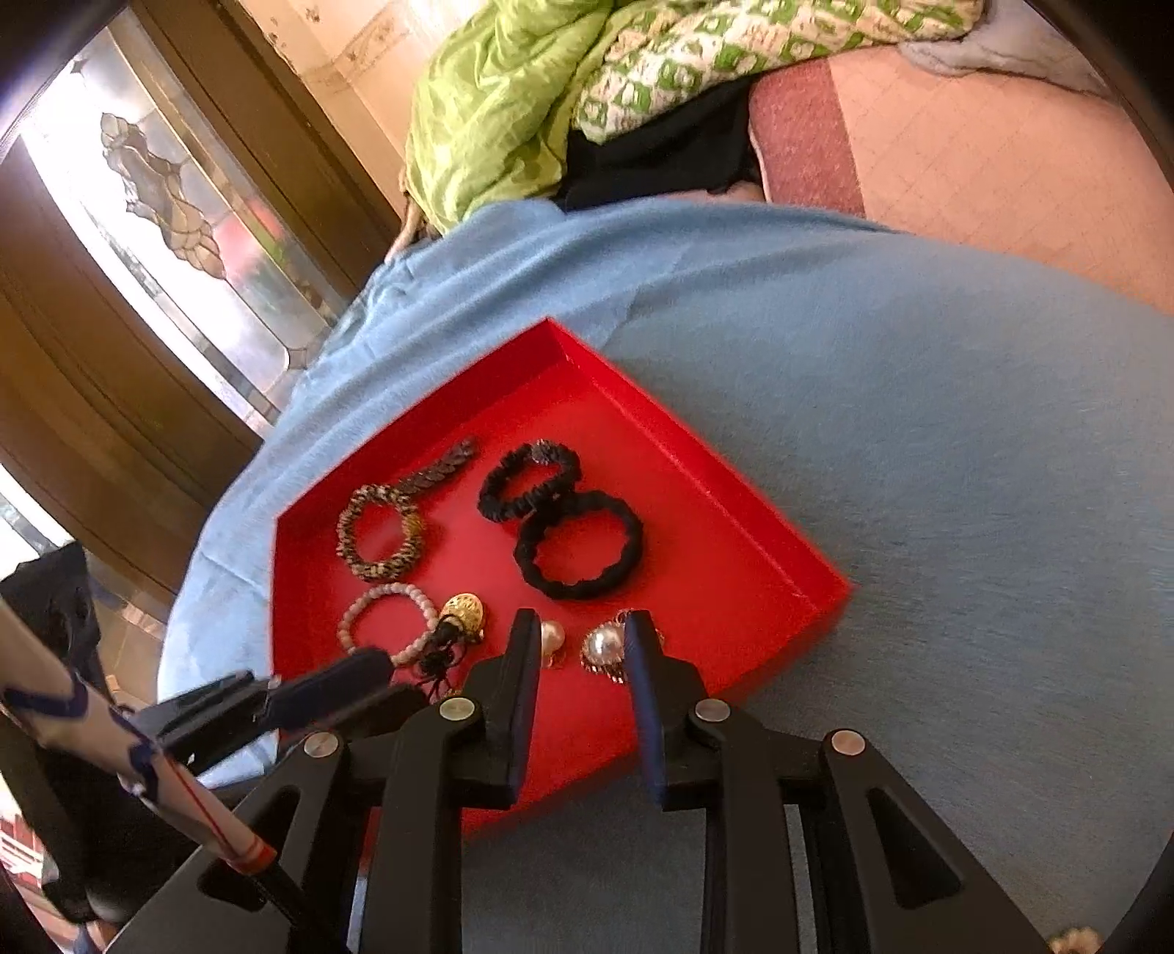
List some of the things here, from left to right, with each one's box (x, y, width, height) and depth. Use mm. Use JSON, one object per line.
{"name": "red tray", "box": [272, 319, 577, 487], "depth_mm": 162}
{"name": "beaded bracelet", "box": [336, 484, 88, 98], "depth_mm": 231}
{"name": "beaded bracelet", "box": [337, 583, 102, 85], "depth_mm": 195}
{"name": "black hair tie", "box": [478, 440, 104, 82], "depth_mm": 229}
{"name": "black hair tie", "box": [514, 490, 129, 110], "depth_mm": 205}
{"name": "black cloth", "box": [554, 76, 208, 135], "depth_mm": 350}

